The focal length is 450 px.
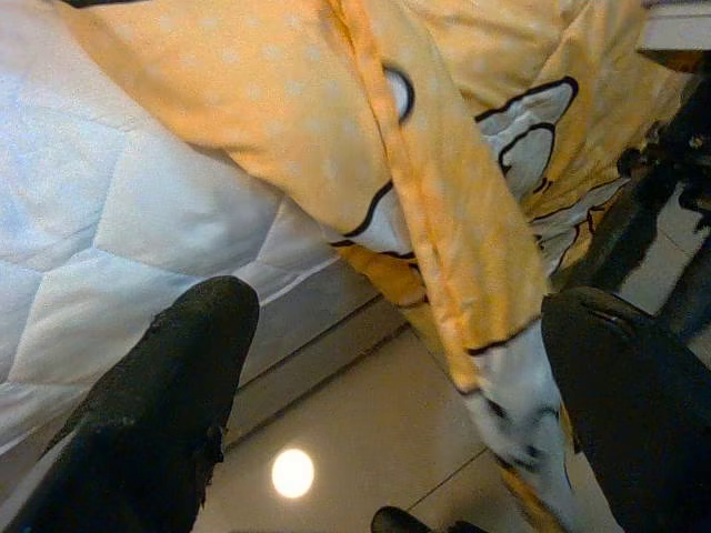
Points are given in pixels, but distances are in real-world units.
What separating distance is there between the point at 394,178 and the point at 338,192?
4.5cm

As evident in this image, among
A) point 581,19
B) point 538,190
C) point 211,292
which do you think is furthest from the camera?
point 538,190

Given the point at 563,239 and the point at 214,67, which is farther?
the point at 563,239

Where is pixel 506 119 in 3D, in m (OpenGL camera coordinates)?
(0.127, 0.128, -0.393)

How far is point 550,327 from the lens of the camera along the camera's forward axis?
0.099 m

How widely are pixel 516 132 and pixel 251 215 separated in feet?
0.806

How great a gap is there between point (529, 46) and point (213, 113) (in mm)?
259

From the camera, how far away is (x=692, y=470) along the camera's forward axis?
2.39 inches

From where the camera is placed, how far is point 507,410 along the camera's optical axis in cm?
35.4

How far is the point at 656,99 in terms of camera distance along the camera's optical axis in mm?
484

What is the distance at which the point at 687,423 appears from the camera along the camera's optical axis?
0.202 feet

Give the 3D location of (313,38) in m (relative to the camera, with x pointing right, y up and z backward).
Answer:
(-0.031, 0.151, -0.299)

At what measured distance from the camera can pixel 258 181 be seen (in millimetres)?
333

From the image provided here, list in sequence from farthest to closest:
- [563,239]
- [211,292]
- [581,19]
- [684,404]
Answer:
[563,239] > [581,19] > [211,292] > [684,404]

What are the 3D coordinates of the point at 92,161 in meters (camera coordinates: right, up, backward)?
(-0.186, 0.073, -0.315)

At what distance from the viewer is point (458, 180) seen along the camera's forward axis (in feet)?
1.115

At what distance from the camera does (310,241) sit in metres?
0.377

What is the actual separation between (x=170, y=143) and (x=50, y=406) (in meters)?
0.217

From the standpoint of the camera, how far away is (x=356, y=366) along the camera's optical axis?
84.6cm

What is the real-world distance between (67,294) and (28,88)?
0.157 meters

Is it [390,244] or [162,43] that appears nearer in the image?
[162,43]

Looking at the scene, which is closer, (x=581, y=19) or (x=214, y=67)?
(x=214, y=67)

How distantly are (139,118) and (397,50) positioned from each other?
0.615 feet
